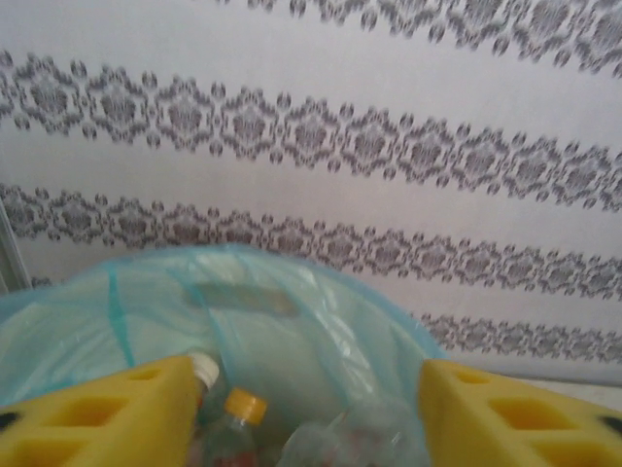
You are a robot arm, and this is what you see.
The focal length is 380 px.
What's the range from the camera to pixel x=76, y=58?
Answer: That's 32.4 centimeters.
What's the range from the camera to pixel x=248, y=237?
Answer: That's 44.7 centimeters.
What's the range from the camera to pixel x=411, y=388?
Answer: That's 23.5 centimeters.
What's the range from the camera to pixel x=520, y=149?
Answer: That's 39.0 centimeters.
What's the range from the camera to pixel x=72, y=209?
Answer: That's 41.4 centimeters.
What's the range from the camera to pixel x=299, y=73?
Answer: That's 33.9 centimeters.
